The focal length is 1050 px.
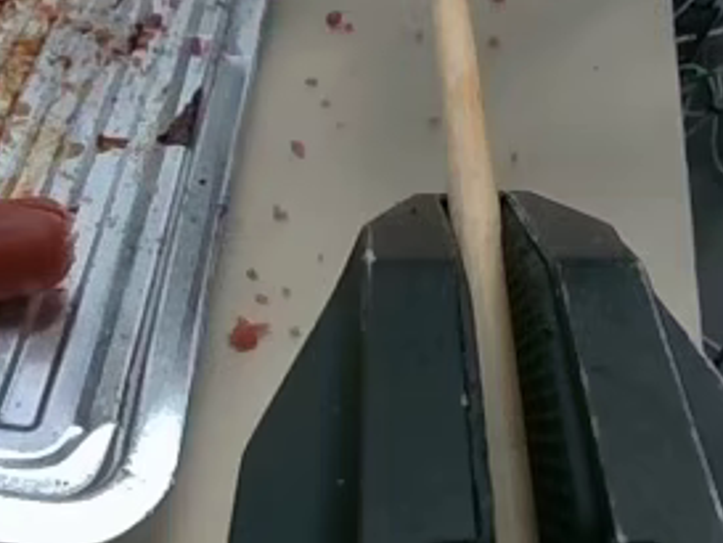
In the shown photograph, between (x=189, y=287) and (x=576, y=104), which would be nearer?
(x=189, y=287)

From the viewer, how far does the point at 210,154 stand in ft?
0.715

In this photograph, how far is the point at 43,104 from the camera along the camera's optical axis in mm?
224

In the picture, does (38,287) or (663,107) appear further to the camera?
(663,107)

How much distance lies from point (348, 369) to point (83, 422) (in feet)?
0.357

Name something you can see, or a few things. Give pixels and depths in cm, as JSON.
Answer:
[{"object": "wooden skewer", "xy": [459, 107], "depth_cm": 11.9}]

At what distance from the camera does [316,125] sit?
24.2 centimetres

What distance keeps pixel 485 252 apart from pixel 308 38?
7.32 inches

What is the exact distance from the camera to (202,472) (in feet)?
0.563

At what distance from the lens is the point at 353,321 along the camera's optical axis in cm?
7.5

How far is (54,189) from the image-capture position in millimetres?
207

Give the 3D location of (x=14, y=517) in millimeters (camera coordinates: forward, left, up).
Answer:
(154, 50, -35)

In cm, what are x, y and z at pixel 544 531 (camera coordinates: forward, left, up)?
(7.0, -1.2, -1.7)

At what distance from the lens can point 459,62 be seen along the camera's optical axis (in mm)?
131

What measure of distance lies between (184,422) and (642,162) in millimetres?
146

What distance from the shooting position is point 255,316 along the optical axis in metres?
0.198

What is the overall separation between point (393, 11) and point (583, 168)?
0.072 metres

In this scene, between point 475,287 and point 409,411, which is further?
point 475,287
